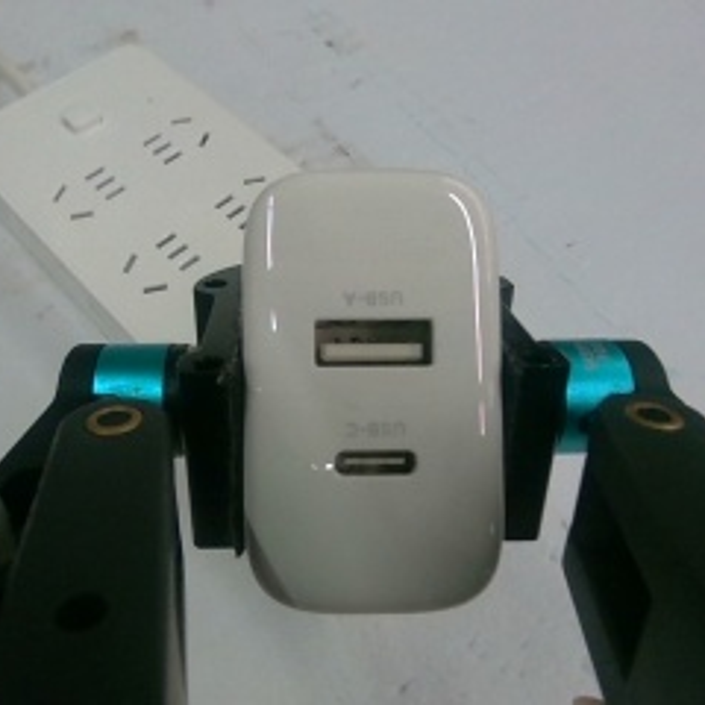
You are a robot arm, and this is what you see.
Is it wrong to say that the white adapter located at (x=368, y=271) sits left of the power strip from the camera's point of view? yes
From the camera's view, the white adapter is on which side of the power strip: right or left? right
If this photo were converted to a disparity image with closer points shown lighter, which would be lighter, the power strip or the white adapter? the white adapter
